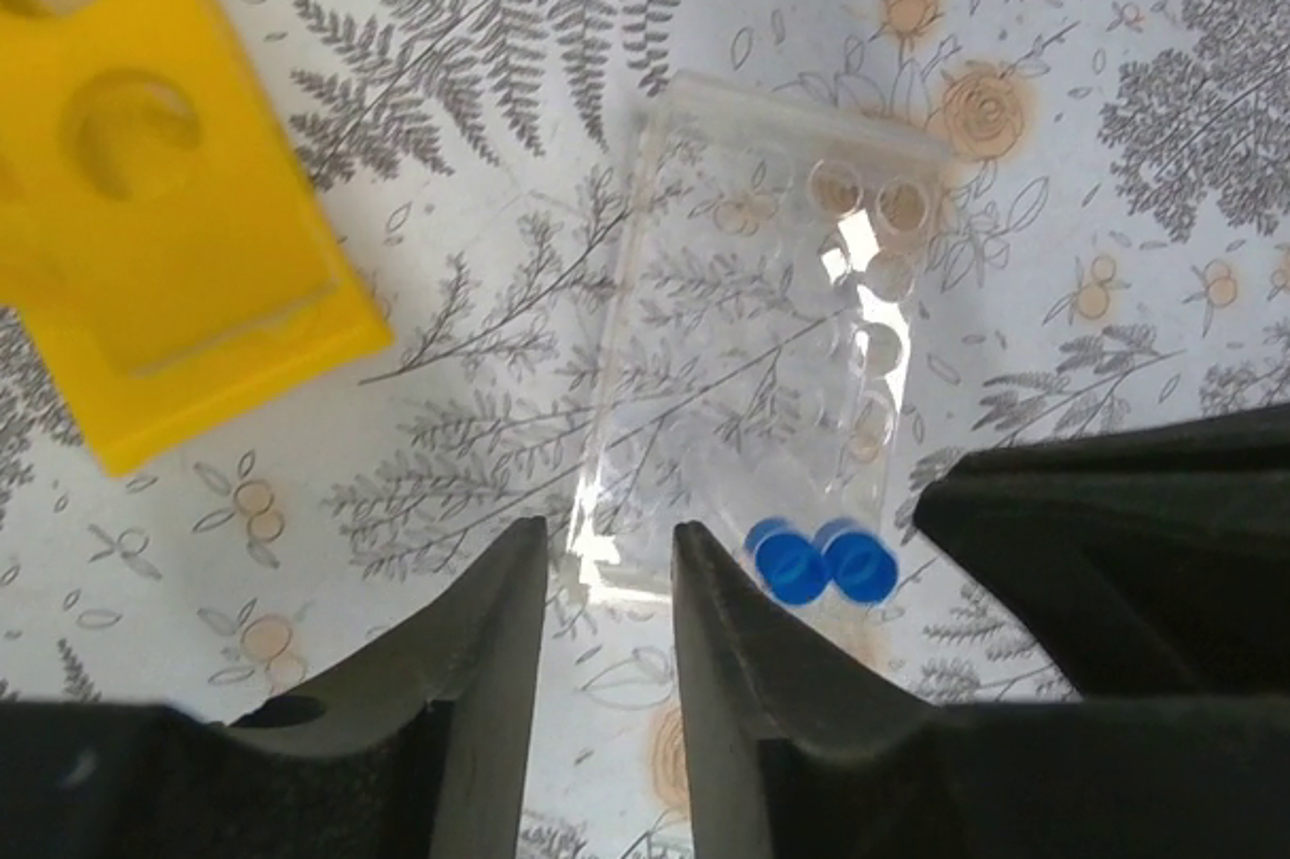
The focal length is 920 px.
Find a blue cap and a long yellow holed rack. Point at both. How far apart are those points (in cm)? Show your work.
Blue cap: pixel (860, 561), depth ≈ 17.6 cm
Long yellow holed rack: pixel (85, 107), depth ≈ 14.8 cm
Offset across the image ≈ 15.5 cm
Depth offset = 17.6 − 14.8 = 2.8 cm
Distance = √(offset across the image² + depth offset²) = √(15.5² + 2.8²) = 15.8 cm
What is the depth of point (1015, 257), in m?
0.277
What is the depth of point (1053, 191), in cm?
28.0
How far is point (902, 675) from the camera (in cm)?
27.1
